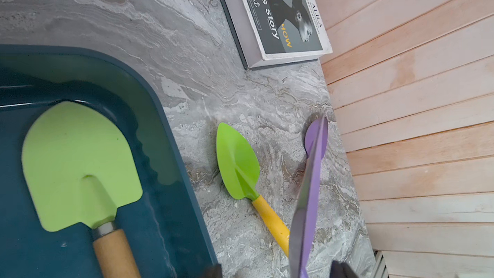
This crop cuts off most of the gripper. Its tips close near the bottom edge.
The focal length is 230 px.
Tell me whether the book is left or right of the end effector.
left
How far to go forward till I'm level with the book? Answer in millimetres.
387 mm
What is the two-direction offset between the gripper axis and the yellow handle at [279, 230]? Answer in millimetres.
right 4 mm; down 169 mm
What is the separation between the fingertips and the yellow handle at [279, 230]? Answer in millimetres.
248 mm
